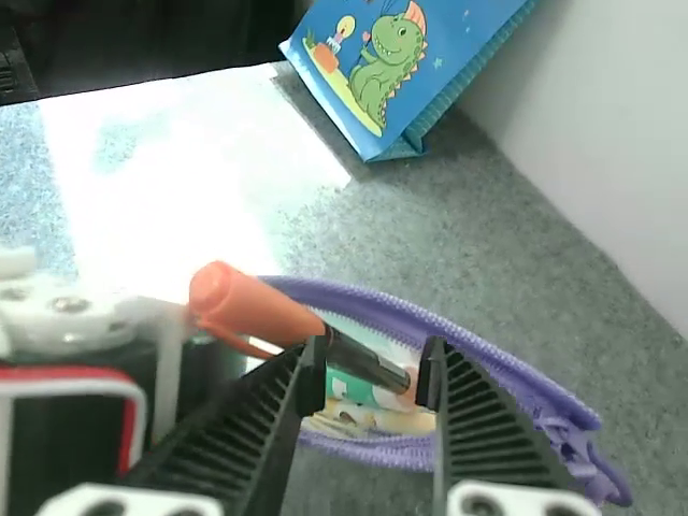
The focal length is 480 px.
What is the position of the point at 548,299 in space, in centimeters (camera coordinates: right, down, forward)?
(16.7, 3.5, 41.6)

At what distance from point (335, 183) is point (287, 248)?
90 mm

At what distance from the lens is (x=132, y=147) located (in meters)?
0.43

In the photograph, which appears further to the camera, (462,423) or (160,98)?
(160,98)

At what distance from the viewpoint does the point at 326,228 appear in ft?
1.37

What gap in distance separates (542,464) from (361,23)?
485mm

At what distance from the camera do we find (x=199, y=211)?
0.40 m

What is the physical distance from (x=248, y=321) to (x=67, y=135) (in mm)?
404

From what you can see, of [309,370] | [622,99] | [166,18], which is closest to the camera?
[309,370]

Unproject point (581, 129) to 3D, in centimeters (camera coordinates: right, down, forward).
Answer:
(20.7, -11.8, 44.4)

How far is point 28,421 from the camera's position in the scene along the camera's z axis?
7.8 centimetres

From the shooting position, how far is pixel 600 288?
43.4 centimetres

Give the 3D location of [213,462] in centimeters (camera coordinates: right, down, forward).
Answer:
(-2.5, 3.6, 8.6)

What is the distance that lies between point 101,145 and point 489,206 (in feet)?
1.18

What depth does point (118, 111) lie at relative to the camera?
1.493 feet

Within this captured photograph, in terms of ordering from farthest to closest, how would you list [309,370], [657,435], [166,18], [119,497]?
1. [166,18]
2. [657,435]
3. [309,370]
4. [119,497]

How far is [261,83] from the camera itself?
20.34 inches

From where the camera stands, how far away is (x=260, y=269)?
0.38 m

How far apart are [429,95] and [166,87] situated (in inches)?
10.30

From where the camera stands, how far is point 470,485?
2.99 inches

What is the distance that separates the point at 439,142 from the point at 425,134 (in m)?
0.02

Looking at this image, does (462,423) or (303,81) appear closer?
(462,423)

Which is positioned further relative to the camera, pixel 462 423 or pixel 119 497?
pixel 462 423
